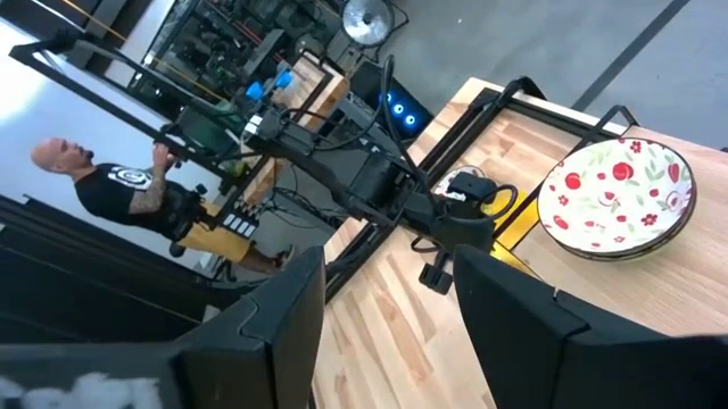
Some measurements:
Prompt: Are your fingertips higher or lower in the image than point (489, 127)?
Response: Lower.

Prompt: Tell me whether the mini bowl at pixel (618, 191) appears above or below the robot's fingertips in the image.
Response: Above.

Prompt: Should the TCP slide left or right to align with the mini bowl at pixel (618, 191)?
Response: Right.

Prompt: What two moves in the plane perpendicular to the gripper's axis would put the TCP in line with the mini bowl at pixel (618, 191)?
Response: 24.1 cm right and 5.9 cm down.

